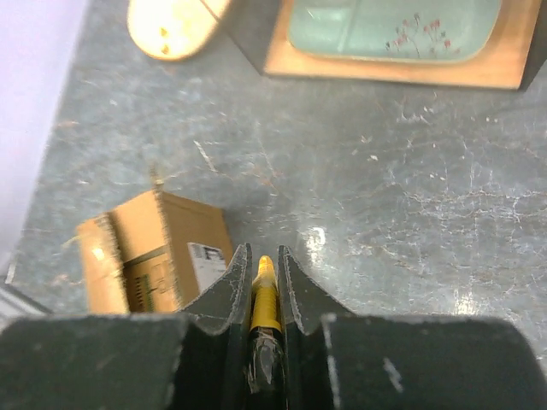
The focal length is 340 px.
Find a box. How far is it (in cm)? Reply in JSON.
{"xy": [155, 251], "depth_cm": 33.1}
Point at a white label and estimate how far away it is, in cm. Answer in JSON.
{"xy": [208, 258], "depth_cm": 36.3}
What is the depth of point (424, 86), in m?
0.369
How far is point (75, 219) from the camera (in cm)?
57.2
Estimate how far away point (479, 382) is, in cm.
3.0
